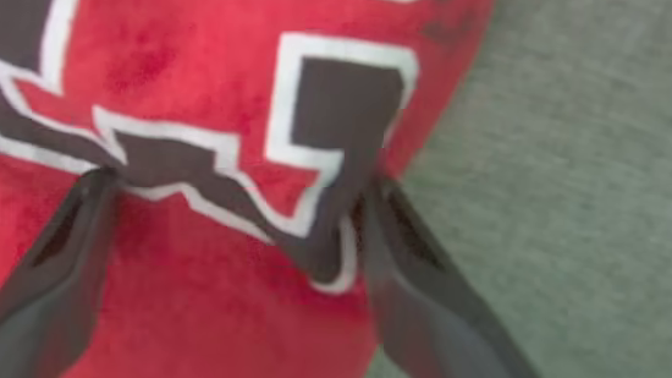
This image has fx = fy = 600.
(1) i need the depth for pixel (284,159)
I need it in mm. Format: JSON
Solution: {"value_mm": 80}
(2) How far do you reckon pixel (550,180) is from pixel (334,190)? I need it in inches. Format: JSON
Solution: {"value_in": 1.7}
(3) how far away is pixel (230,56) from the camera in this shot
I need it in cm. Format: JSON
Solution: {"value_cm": 7.5}
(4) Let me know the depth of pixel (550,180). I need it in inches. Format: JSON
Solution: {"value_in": 4.4}
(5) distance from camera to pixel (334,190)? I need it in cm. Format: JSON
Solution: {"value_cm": 8.6}
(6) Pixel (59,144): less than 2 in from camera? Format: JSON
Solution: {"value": false}
